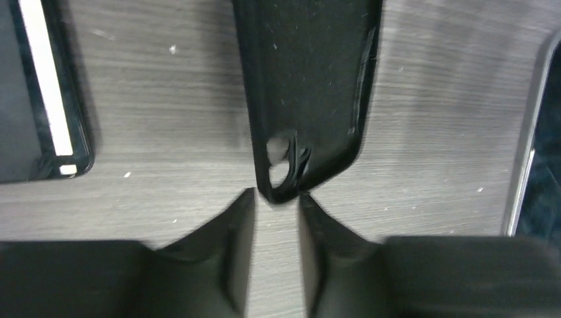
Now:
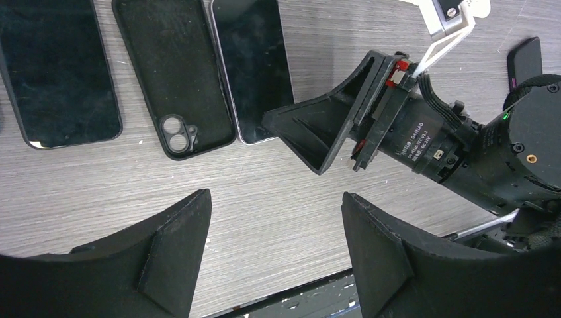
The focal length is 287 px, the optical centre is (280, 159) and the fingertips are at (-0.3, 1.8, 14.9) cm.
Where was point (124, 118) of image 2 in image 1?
[99, 137]
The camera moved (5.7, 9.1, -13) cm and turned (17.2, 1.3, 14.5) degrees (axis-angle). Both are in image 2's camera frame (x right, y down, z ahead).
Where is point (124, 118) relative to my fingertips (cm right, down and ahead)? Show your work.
Same point in image 1: (99, 137)
Lens distortion: small
Corrected for the turn = (99, 137) rotated by (-17.2, -1.3, -14.5) degrees = (92, 274)
Shift in y = 274 - 118 = 156 px
Pixels from centre = 274 - 159 = 115 px
Depth = (focal length * move down - pixels from centre * move ahead) / shift = (287 * 9.1 - 115 * (-13)) / 156 = (2611.7 - (-1495)) / 156 = 4106.7 / 156 = 26.3 cm
Right of the camera = (x - centre x) * depth / focal length = (124 - 280) * 26.3 / 287 = -14.3 cm
Down from the camera = (y - centre y) * depth / focal length = (118 - 159) * 26.3 / 287 = -3.8 cm
From the fingertips = (right, down, depth) - fingertips = (-14.3, -3.8, 26.3) - (-0.3, 1.8, 14.9) = (-14.0, -5.6, 11.4) cm
If I closed now, would that point be between the fingertips? no
